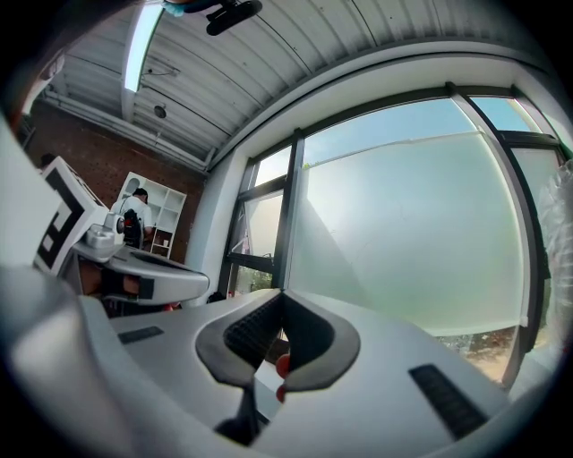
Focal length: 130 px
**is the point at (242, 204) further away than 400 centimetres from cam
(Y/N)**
N

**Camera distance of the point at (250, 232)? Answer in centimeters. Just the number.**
159

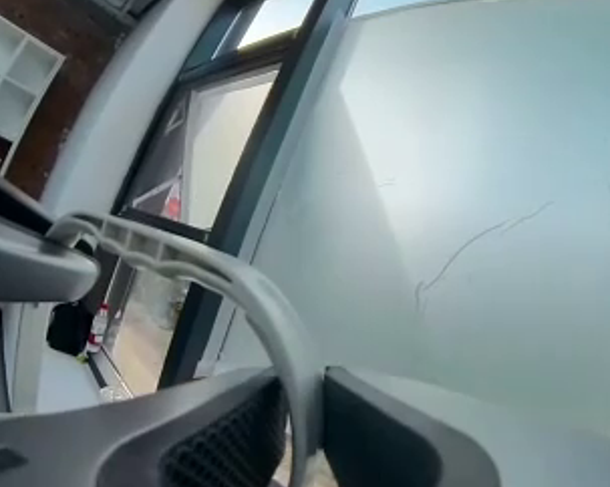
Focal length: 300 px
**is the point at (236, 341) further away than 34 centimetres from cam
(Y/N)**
Y

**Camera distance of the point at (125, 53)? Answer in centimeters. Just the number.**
149

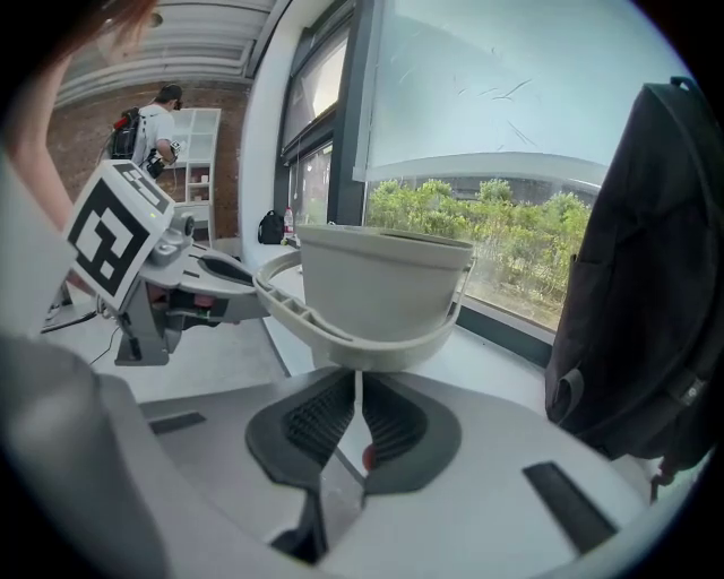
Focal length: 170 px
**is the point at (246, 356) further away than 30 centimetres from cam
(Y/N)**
Y

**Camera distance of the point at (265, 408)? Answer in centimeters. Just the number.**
6

